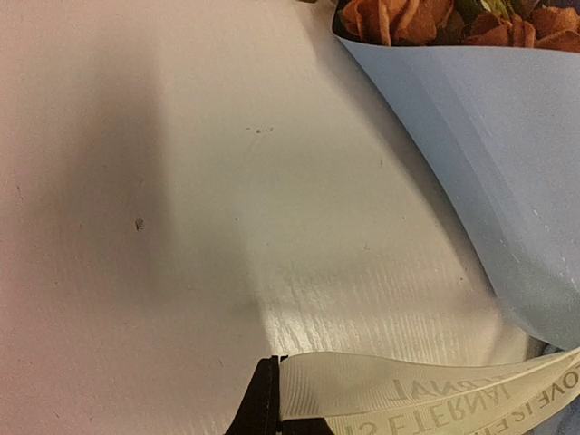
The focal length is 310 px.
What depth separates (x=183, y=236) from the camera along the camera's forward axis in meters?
0.117

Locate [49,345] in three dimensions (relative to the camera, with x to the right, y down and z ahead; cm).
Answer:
(-9.9, 5.7, 9.7)

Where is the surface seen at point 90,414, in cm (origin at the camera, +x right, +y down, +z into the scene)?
(-8.4, 8.8, 9.6)

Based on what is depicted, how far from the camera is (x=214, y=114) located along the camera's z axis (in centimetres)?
12.6

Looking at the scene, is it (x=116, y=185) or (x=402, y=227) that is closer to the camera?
(x=116, y=185)

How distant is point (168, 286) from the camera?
11.3 centimetres

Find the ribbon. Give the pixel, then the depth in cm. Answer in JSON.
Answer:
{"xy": [408, 391], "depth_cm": 11.8}

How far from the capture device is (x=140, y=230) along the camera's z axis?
0.113 metres

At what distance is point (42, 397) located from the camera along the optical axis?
91 mm

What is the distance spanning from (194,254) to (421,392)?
0.123 meters

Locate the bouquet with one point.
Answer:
(471, 163)

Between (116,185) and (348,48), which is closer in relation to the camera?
(116,185)

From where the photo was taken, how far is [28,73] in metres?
0.107

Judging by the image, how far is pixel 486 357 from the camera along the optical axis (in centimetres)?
14.3

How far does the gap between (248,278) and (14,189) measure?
0.113 meters

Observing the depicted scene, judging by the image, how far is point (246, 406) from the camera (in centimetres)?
6.4

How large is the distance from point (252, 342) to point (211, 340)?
1.6 centimetres

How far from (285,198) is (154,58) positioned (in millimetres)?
89
